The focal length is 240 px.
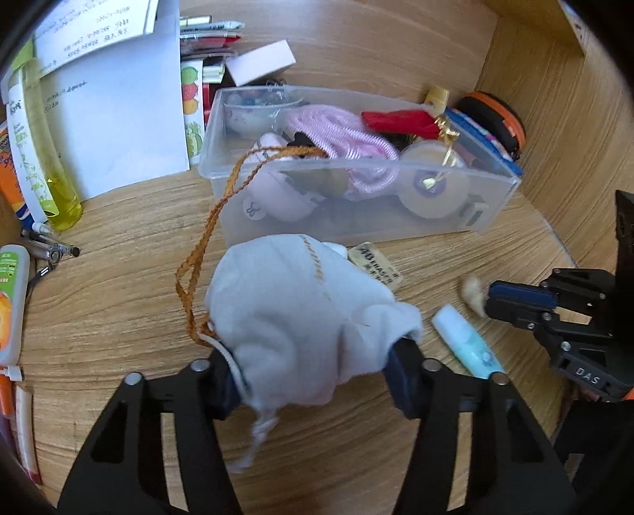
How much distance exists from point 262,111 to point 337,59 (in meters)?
0.177

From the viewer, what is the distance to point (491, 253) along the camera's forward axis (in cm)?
20.5

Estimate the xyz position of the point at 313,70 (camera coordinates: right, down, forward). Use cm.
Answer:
(-0.4, -26.9, 27.8)

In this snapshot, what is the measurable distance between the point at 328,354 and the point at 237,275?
48 millimetres

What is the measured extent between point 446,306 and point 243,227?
138mm

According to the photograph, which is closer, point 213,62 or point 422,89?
point 213,62

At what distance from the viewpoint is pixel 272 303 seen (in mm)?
91

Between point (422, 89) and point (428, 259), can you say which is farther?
point (422, 89)

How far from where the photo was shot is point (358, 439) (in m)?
0.097

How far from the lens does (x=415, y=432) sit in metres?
0.100

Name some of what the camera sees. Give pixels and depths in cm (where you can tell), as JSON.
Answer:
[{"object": "white drawstring pouch", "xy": [301, 317], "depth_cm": 9.1}, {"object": "clear plastic bin", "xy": [495, 206]}, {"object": "orange braided cord", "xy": [206, 238]}, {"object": "yellow bottle", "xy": [39, 158]}]

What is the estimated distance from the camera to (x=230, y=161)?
22.5 cm

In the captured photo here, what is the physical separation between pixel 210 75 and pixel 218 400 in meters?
0.242

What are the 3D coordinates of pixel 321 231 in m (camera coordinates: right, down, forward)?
(0.004, -0.015, 0.155)

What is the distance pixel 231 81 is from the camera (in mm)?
202

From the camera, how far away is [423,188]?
142 millimetres

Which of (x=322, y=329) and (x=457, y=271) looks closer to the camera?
(x=322, y=329)

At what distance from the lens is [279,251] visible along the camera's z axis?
99mm
